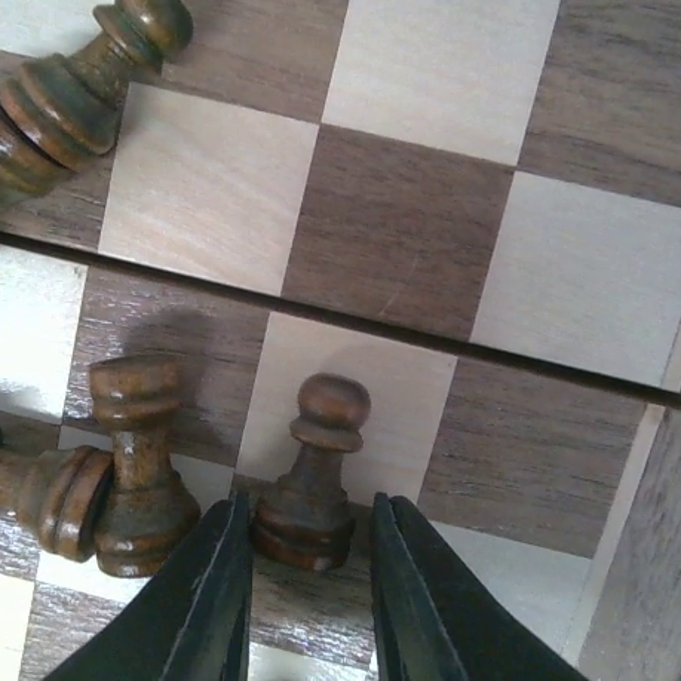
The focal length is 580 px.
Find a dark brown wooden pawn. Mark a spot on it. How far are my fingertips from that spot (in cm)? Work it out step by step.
Where the fingertips would meet: pixel (310, 528), depth ≈ 9.6 cm
Dark brown wooden pawn: pixel (304, 524), depth ≈ 8.9 cm
Forward = object depth - fingertip depth = 8.9 - 9.6 = -0.7 cm
Right of the fingertips ≈ -0.1 cm
Down from the fingertips ≈ -0.3 cm
Straight-line distance = √(forward² + right² + down²) = √((-0.7)² + (-0.1)² + (-0.3)²) = 0.8 cm
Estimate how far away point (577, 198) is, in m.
0.088
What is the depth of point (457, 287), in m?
0.091
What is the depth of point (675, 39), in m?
0.084
